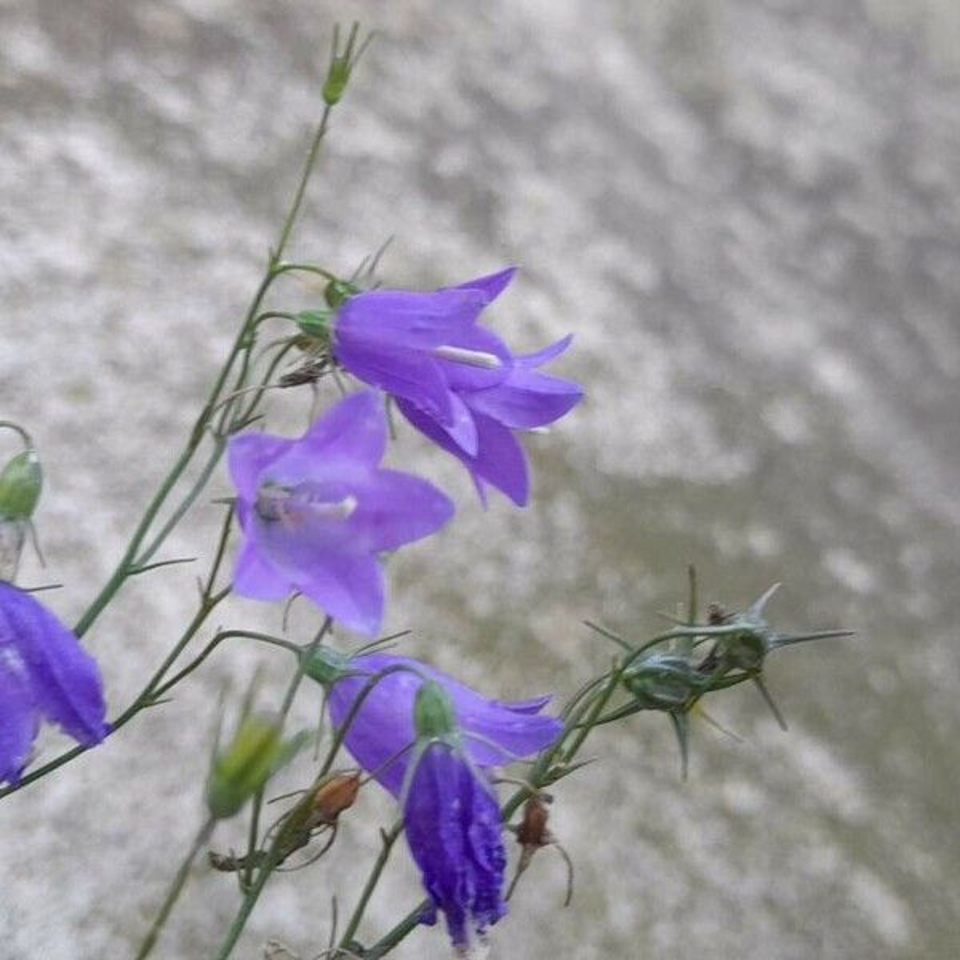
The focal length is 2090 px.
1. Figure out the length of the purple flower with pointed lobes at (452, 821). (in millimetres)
22 millimetres.
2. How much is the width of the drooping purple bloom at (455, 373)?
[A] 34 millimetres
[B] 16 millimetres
[B] 16 millimetres
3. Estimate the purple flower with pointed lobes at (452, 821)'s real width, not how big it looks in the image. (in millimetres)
8 millimetres.
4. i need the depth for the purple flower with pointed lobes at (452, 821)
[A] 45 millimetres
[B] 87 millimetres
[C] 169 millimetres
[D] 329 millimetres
[C] 169 millimetres
